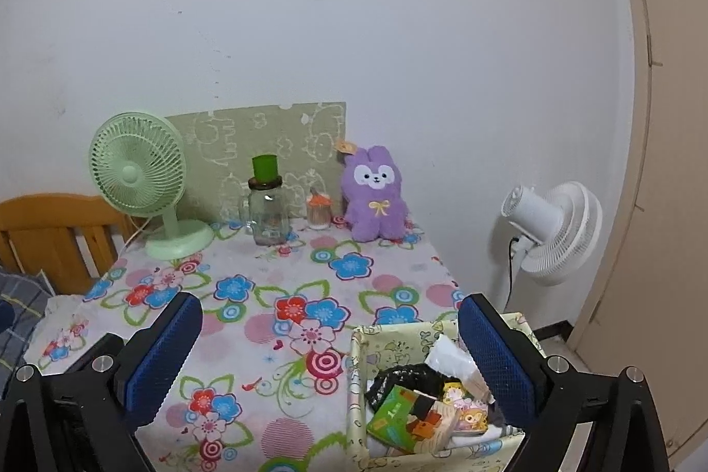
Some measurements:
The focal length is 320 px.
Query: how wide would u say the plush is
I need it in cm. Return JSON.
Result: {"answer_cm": 12.3}
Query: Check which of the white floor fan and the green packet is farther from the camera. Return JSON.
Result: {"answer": "white floor fan"}
